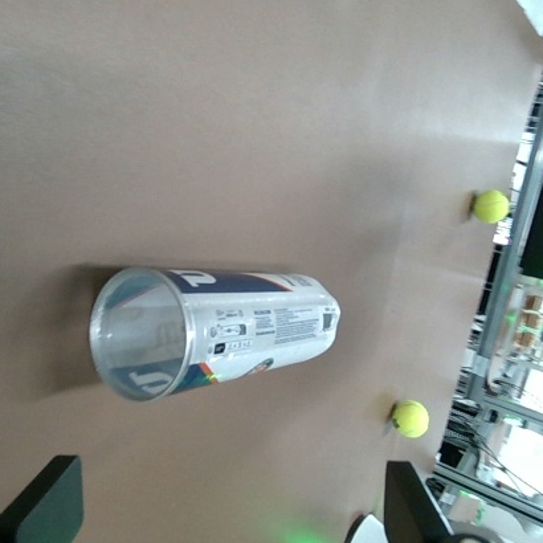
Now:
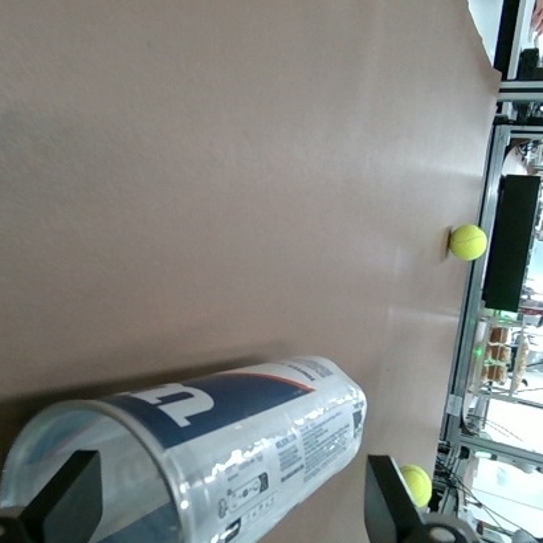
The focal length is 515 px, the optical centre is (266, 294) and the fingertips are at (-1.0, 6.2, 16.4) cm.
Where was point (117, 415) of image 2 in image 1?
[161, 276]
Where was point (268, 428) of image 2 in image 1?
[249, 301]
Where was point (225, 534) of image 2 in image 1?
[214, 348]
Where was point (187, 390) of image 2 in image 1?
[201, 273]
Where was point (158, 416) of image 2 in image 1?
[180, 280]
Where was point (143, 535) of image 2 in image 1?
[172, 362]
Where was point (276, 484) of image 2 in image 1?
[252, 334]
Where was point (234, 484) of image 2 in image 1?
[222, 323]
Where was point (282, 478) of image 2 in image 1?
[257, 333]
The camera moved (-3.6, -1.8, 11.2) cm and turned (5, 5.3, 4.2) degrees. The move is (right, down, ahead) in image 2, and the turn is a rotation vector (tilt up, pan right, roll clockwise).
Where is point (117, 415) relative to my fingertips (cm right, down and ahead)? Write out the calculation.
Same point in image 1: (161, 276)
Lens distortion: small
With the camera's turn undone = (161, 276) rotated by (-5, -5.3, -4.2) degrees = (111, 331)
Parallax in y = 331 - 415 = -84 px
Pixels from centre = 331 - 294 = 37 px
Depth = (focal length * move down - pixels from centre * move ahead) / parallax = (515 * (-1.8) - 37 * 11.2) / (-84) = (-927 - 414.4) / (-84) = -1341.4 / (-84) = 16.0 cm
Right of the camera = (x - centre x) * depth / focal length = (117 - 266) * 16.0 / 515 = -4.6 cm
Down from the camera = (y - centre y) * depth / focal length = (415 - 294) * 16.0 / 515 = 3.8 cm
From the fingertips = (right, down, depth) - fingertips = (-4.6, 3.8, 16.0) - (-1.0, 6.2, 16.4) = (-3.6, -2.4, -0.4) cm
Between the fingers? no
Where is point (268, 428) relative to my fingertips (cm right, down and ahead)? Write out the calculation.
Same point in image 1: (249, 301)
Lens distortion: small
With the camera's turn undone = (249, 301) rotated by (-5, -5.3, -4.2) degrees = (203, 349)
Parallax in y = 349 - 428 = -79 px
Pixels from centre = 349 - 294 = 55 px
Depth = (focal length * move down - pixels from centre * move ahead) / parallax = (515 * (-1.8) - 55 * 11.2) / (-79) = (-927 - 616) / (-79) = -1543 / (-79) = 19.5 cm
Right of the camera = (x - centre x) * depth / focal length = (268 - 266) * 19.5 / 515 = 0.1 cm
Down from the camera = (y - centre y) * depth / focal length = (428 - 294) * 19.5 / 515 = 5.1 cm
From the fingertips = (right, down, depth) - fingertips = (0.1, 5.1, 19.5) - (-1.0, 6.2, 16.4) = (1.1, -1.1, 3.1) cm
Between the fingers? no
